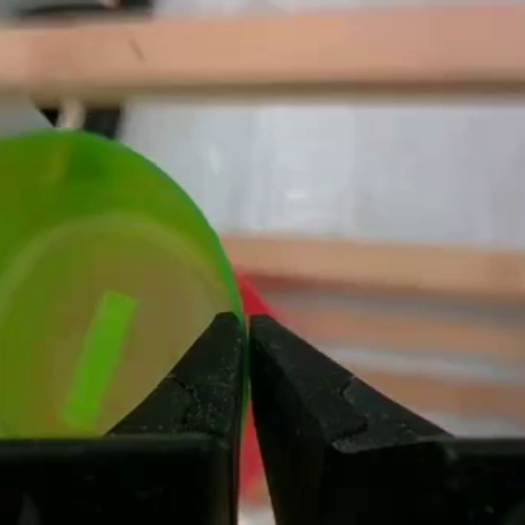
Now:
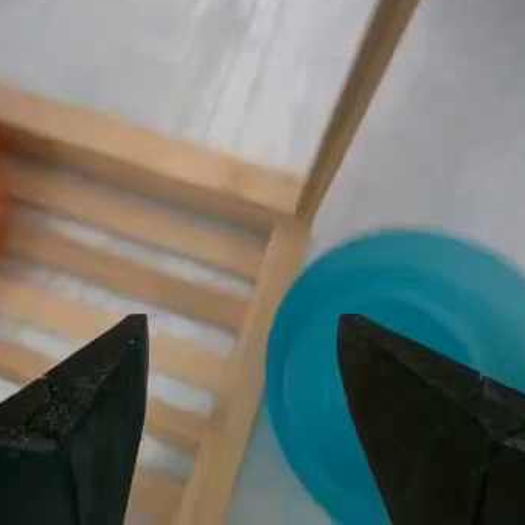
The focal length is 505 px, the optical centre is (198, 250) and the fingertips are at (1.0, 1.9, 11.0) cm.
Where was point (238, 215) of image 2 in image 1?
[517, 307]
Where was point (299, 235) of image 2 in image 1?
out of view
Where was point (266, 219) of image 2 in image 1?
out of view
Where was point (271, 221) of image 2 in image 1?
out of view
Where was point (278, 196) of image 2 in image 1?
out of view
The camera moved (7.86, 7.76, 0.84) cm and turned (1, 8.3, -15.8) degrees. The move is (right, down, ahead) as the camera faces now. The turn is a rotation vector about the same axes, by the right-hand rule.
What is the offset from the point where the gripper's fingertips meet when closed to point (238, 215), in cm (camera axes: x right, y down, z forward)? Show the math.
Same point in image 1: (517, 307)
Lens distortion: small
Corrected for the turn = (517, 307) rotated by (-1, -8.3, 15.8) degrees = (398, 381)
Shift in y = 381 - 215 = 166 px
Pixels from centre = 381 - 250 = 131 px
Depth = (focal length · move down - pixels from centre · move ahead) / shift = (505 · 7.76 - 131 · 0.84) / 166 = (3918.8 - 110.04) / 166 = 3808.76 / 166 = 22.9 cm
Right of the camera = (x - centre x) · depth / focal length = (238 - 198) · 22.9 / 505 = 1.8 cm
Down from the camera = (y - centre y) · depth / focal length = (215 - 250) · 22.9 / 505 = -1.6 cm
From the fingertips = (right, down, depth) - fingertips = (1.8, -1.6, 22.9) - (1.0, 1.9, 11.0) = (0.8, -3.5, 11.9) cm
Would closing now pinch that exact spot? no
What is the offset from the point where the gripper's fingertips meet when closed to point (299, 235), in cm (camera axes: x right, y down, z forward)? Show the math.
Same point in image 1: out of view, so can't triangulate
Estimated depth ≈ 22.6 cm
Right of the camera = (x - centre x) · depth / focal length = (299 - 198) · 22.6 / 505 = 4.5 cm
Down from the camera = (y - centre y) · depth / focal length = (235 - 250) · 22.6 / 505 = -0.7 cm
From the fingertips = (right, down, depth) - fingertips = (4.5, -0.7, 22.6) - (1.0, 1.9, 11.0) = (3.5, -2.6, 11.6) cm
Would closing now pinch that exact spot? no
